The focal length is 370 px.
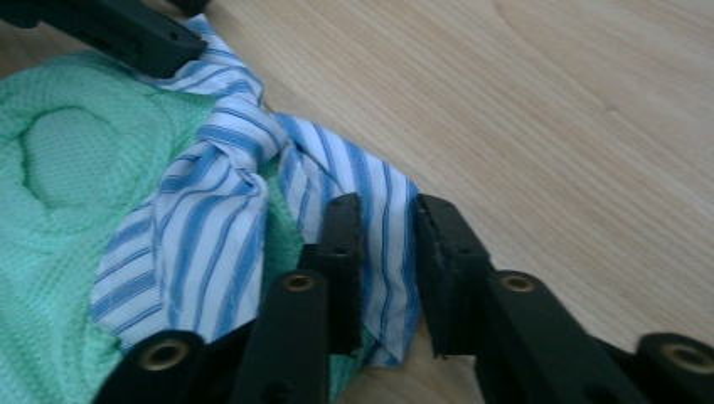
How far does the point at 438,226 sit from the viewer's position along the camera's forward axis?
7.8cm

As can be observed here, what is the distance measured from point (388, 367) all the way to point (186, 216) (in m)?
0.07

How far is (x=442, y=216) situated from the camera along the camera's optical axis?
0.08 metres

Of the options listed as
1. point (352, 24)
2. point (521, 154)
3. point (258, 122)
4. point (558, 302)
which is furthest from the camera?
point (352, 24)

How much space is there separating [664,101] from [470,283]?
108 mm

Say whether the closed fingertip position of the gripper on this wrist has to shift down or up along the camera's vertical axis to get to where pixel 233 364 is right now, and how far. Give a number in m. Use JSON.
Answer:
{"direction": "down", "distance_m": 0.020}

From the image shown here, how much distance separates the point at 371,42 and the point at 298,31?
0.097 feet

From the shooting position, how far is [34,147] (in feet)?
0.43

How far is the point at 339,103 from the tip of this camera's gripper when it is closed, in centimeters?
4.8

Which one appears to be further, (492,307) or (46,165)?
(46,165)

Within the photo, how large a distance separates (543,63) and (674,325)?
0.298ft

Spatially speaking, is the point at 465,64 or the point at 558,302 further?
the point at 465,64

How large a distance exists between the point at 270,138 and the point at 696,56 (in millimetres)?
147

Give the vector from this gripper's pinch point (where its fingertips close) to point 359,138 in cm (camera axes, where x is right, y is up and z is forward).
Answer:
(-0.8, 2.8, 1.3)

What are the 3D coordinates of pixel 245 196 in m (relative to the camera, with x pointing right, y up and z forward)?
(-0.025, 0.001, 0.082)

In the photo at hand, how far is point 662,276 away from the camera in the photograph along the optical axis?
10.3 centimetres

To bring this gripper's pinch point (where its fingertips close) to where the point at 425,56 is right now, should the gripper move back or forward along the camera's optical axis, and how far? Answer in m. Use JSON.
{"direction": "forward", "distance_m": 0.022}

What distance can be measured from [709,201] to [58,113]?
0.718 feet

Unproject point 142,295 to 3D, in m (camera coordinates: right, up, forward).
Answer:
(-0.057, -0.025, 0.097)

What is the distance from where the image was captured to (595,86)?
125mm

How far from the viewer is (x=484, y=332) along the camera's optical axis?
0.223 feet

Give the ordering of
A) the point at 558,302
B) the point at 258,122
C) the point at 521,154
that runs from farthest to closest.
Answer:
the point at 521,154 → the point at 258,122 → the point at 558,302

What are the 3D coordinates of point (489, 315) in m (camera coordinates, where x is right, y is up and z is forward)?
(0.023, -0.020, 0.064)

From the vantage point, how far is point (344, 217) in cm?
8.0

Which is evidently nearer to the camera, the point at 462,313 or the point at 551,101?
the point at 462,313

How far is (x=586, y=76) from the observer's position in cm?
12.6

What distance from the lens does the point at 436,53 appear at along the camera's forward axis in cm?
13.5
